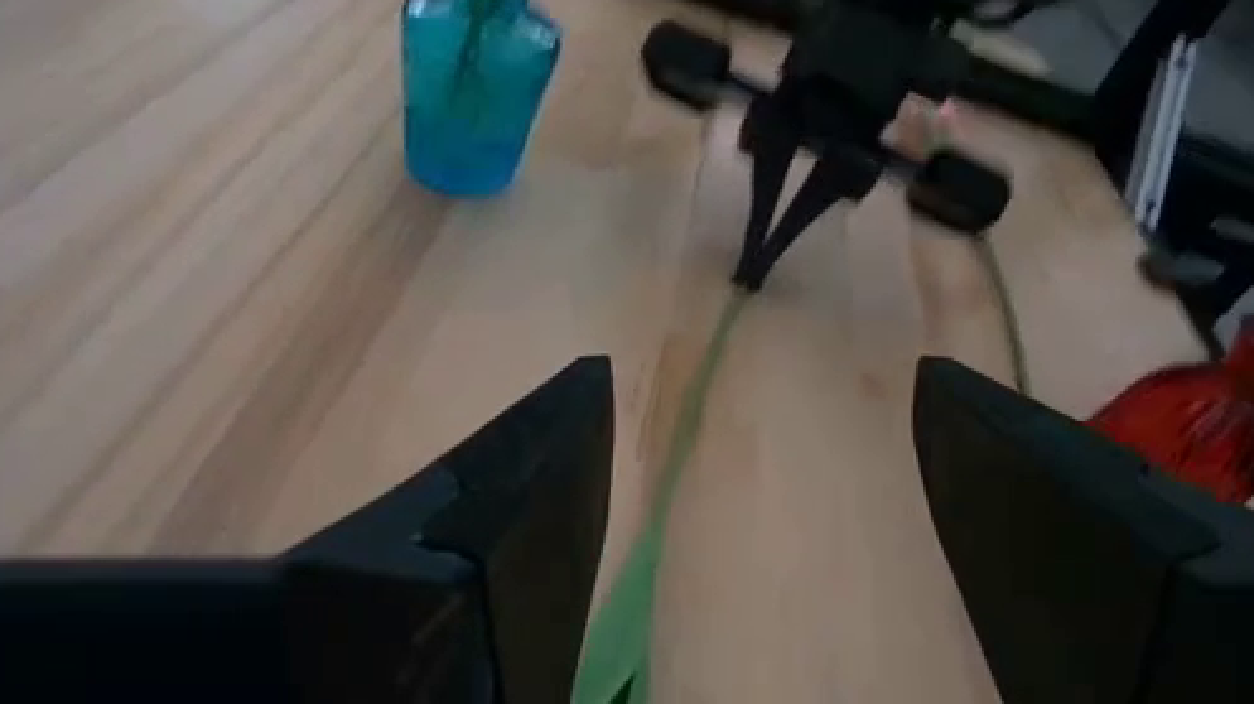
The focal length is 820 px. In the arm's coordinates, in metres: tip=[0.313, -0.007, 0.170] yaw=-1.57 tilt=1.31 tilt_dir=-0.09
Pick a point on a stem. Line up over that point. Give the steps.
Stem: pixel (690, 415)
Going straight down, the gripper lands: below the picture
Gap right in the picture ~ 0.042 m
Gap up in the picture ~ 0.155 m
Picture right, in the arm's axes = (cos(yaw), sin(yaw)) = (cos(-1.57), sin(-1.57)) = (0.001, -1.000)
Picture up, in the arm's axes = (-sin(yaw), cos(yaw)) = (1.000, 0.001)
Move = gap right * picture right + gap up * picture up = 0.042 * (0.001, -1.000) + 0.155 * (1.000, 0.001) = (0.155, -0.042) m
New position = tip + move = (0.313, -0.007) + (0.155, -0.042) = (0.468, -0.049) m
Length of the move = sqrt(0.155**2 + (-0.042)**2) = 0.161 m
Lined up to begin with (within 0.02 m)? 0.161 >= 0.02, so no
